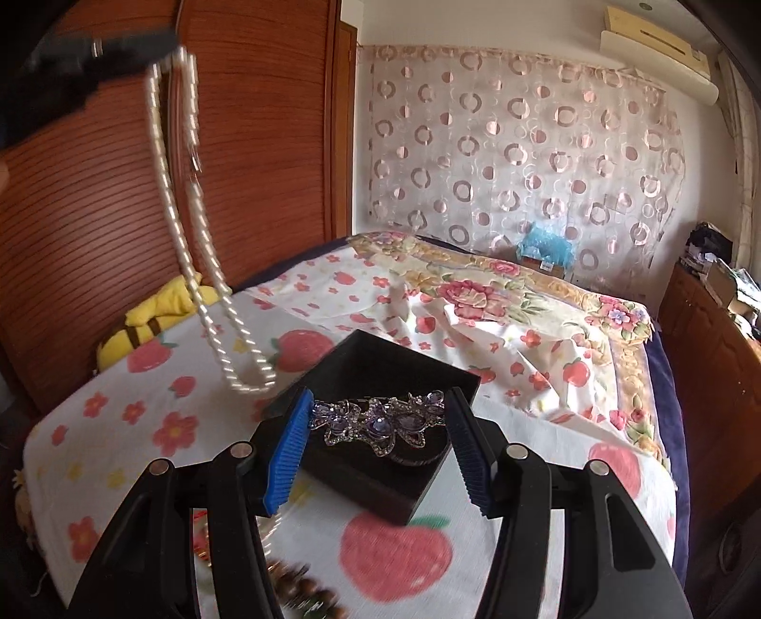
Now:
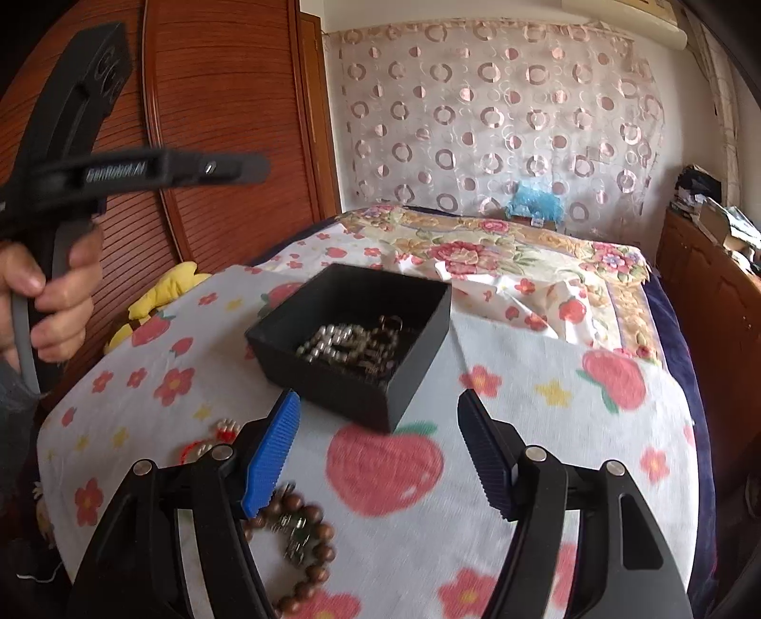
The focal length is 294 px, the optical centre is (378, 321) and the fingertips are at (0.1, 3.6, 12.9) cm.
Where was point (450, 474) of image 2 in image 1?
[457, 565]
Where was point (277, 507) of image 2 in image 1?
[293, 590]
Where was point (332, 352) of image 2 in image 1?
[348, 434]
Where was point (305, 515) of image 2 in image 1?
[321, 599]
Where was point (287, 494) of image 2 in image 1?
[303, 577]
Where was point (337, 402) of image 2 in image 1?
[352, 490]
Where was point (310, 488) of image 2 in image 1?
[325, 573]
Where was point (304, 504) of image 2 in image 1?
[320, 590]
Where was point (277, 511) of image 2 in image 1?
[292, 593]
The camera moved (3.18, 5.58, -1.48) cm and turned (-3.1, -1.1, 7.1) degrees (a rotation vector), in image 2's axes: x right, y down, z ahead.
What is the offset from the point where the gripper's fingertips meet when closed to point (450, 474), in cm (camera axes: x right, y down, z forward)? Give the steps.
In image 1: (457, 565)
Lens distortion: too large to triangulate
Depth by eye ~ 16.9 cm
Right of the camera ~ 4.7 cm
Down from the camera ~ 10.0 cm
From the fingertips = (right, down, depth) - fingertips = (4.7, 10.0, 16.9) - (0.1, 3.6, 12.9) = (4.6, 6.4, 4.0) cm
Would closing now pinch that exact spot? no
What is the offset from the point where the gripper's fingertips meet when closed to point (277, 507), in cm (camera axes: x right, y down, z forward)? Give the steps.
In image 1: (293, 590)
Lens distortion: too large to triangulate
Depth by eye ~ 14.7 cm
Right of the camera ~ -6.3 cm
Down from the camera ~ 11.5 cm
From the fingertips = (right, down, depth) - fingertips = (-6.3, 11.5, 14.7) - (0.1, 3.6, 12.9) = (-6.4, 7.9, 1.8) cm
Would closing now pinch that exact spot? no
